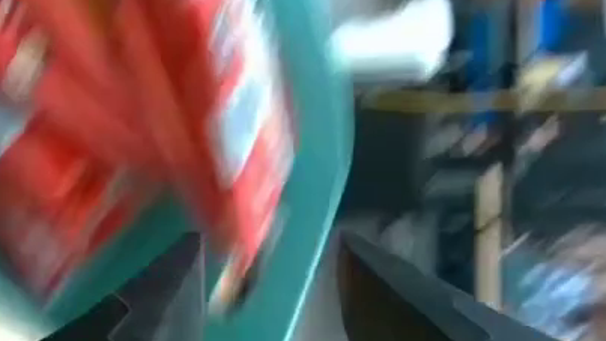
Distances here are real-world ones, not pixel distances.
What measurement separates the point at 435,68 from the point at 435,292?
8.128ft

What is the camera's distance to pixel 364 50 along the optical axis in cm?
245.3

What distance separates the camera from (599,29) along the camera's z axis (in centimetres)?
285.7

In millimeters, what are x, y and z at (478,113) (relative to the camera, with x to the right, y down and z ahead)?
(961, -318, 2867)

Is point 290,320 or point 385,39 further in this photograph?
point 385,39

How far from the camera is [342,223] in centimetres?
287.6

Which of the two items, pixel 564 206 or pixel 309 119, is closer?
pixel 309 119

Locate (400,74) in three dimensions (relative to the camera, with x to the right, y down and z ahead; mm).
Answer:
(471, -476, 2496)

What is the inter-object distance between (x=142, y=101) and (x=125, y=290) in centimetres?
9.4

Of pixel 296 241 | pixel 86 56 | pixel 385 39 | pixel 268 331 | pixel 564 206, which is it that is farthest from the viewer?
pixel 564 206

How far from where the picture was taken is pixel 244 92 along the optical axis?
6.90 inches

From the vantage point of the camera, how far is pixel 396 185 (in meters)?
2.274

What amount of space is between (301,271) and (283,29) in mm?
116

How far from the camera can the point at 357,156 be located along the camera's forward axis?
2331mm

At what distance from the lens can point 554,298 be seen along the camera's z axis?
264.0cm

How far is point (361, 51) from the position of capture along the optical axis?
8.064 ft

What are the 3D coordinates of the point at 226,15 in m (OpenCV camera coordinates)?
(-0.026, -0.052, 0.160)

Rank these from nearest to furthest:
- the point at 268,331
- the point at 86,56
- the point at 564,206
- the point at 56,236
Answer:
1. the point at 86,56
2. the point at 56,236
3. the point at 268,331
4. the point at 564,206

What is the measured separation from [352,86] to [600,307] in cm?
162.7

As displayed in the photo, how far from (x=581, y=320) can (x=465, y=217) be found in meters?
0.724

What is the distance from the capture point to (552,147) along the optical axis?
2707 mm

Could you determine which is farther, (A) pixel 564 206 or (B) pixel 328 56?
(A) pixel 564 206

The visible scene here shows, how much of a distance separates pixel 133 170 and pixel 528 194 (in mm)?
2817
